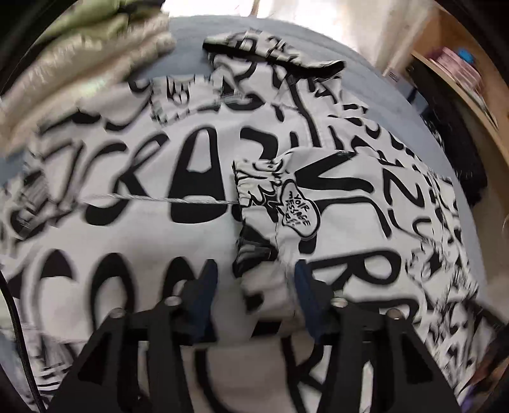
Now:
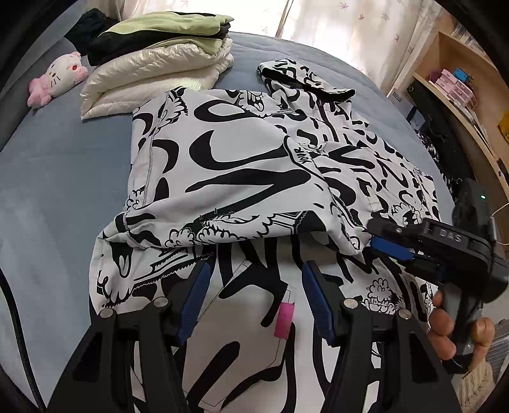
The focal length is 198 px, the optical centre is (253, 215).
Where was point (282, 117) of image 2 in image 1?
[217, 110]
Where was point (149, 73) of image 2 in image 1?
[39, 93]
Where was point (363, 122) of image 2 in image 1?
[359, 106]
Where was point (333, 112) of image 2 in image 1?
[313, 92]
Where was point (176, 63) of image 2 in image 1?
[60, 70]
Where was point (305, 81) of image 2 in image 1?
[270, 53]
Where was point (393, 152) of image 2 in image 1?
[403, 149]
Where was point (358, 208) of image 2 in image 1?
hidden
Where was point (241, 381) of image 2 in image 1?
out of view
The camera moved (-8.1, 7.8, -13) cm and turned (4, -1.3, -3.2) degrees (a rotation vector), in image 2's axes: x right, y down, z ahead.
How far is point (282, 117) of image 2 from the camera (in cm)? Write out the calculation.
In image 1: (217, 110)
Lens distortion: too large to triangulate
Depth ≈ 32.1 cm
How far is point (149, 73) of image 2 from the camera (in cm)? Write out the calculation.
In image 1: (39, 93)
Lens distortion: too large to triangulate
Depth ≈ 23.4 cm
